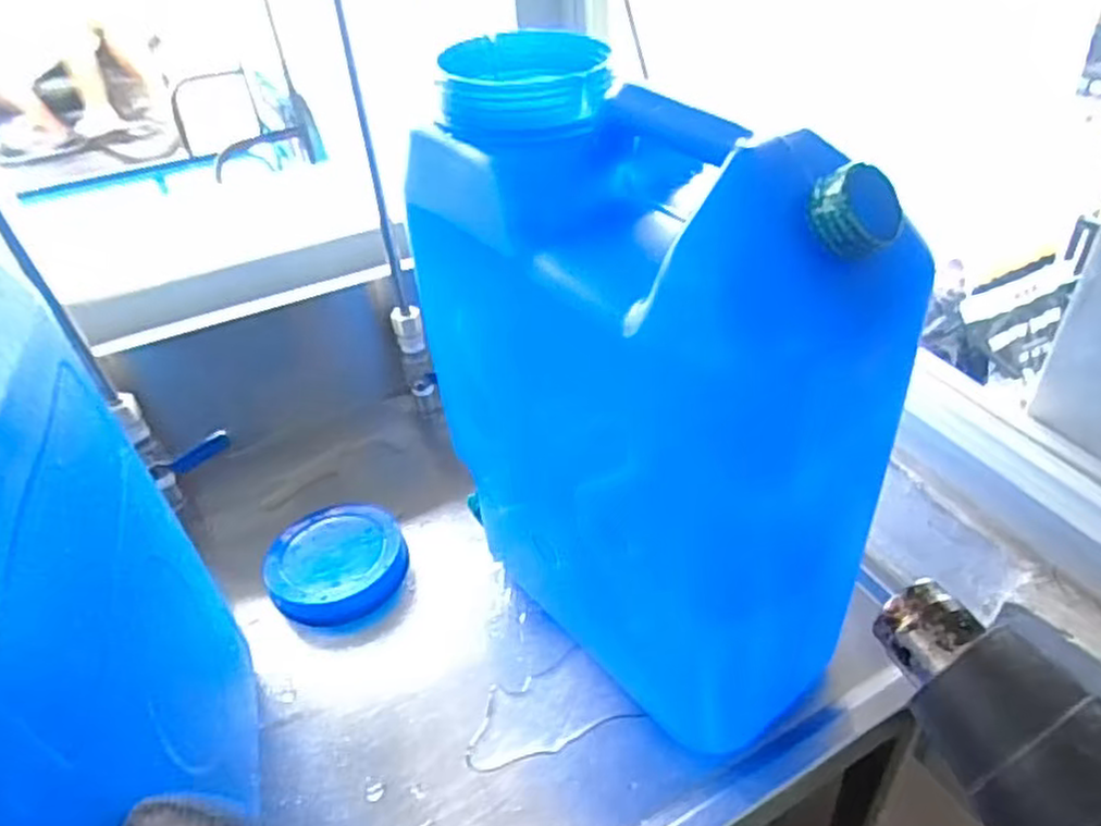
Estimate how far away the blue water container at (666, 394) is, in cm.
53.2
